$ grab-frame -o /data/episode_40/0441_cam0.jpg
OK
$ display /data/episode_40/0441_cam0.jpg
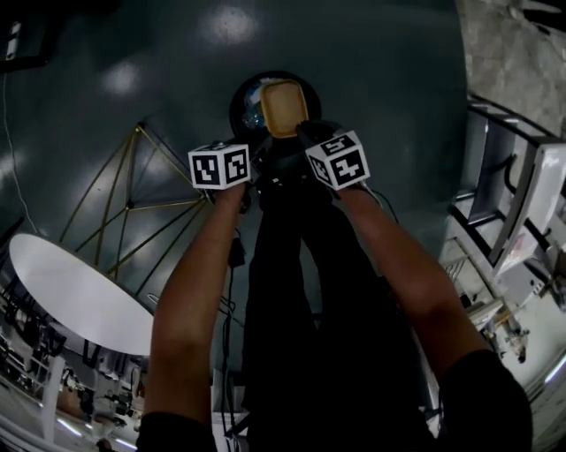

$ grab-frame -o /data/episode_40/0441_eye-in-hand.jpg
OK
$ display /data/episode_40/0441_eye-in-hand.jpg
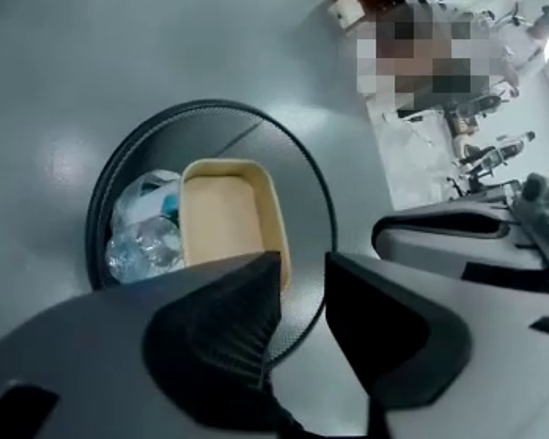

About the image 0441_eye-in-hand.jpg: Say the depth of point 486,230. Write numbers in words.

thirteen centimetres

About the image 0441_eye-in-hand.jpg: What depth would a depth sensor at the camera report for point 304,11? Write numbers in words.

seventy-one centimetres

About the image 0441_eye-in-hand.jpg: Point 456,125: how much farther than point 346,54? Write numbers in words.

three hundred four centimetres

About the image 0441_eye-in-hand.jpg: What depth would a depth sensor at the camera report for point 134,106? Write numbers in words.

thirty-five centimetres

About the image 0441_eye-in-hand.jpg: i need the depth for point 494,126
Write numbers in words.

three hundred thirty-four centimetres

